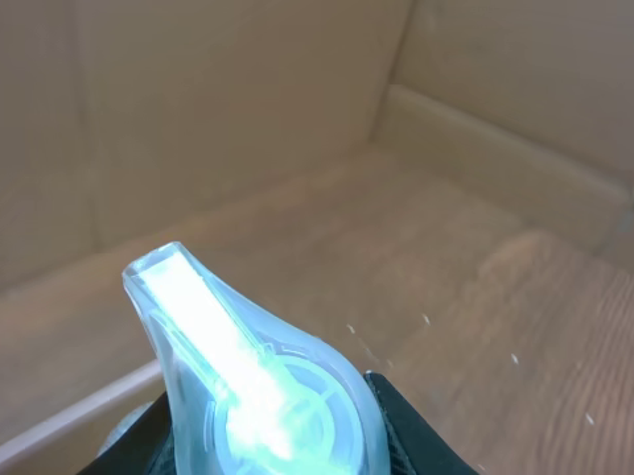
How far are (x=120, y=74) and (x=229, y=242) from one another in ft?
0.876

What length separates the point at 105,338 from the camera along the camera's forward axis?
45.6 centimetres

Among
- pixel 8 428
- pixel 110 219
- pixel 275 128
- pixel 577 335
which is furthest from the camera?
pixel 275 128

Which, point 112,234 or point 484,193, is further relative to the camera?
point 484,193

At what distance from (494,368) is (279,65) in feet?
1.681

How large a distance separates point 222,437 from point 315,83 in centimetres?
72.7

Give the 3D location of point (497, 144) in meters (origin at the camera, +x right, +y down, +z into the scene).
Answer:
(0.342, -0.178, 0.851)

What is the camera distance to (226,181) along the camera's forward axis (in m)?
0.691

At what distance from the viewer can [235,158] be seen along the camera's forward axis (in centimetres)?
68.0

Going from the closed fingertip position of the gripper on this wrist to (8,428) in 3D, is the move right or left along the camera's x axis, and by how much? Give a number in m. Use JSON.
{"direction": "left", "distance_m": 0.271}

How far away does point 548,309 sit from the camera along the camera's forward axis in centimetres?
65.7

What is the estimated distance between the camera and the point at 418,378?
508 mm

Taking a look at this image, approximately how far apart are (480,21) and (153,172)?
24.83 inches

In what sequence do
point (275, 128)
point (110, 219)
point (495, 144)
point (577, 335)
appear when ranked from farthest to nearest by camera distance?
point (495, 144) > point (275, 128) > point (577, 335) > point (110, 219)

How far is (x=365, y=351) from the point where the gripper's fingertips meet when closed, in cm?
44.5

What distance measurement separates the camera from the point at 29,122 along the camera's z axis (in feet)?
1.332

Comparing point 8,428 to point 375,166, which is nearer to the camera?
point 8,428

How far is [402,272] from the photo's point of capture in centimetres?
65.4

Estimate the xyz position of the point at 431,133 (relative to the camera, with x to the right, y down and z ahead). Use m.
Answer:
(0.237, -0.218, 0.924)

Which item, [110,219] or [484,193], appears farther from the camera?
[484,193]

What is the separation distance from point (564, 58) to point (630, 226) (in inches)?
11.90

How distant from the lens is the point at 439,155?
3.048 feet

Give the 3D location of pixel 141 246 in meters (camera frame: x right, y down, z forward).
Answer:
(-0.246, 0.012, 0.583)

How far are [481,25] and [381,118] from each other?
0.878 feet

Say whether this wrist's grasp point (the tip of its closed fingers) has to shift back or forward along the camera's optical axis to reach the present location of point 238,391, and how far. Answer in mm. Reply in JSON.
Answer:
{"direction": "back", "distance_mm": 23}

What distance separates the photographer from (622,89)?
2.308 feet

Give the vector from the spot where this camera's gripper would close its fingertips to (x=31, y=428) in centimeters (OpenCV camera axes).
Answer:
(-25.3, 14.1, 27.4)
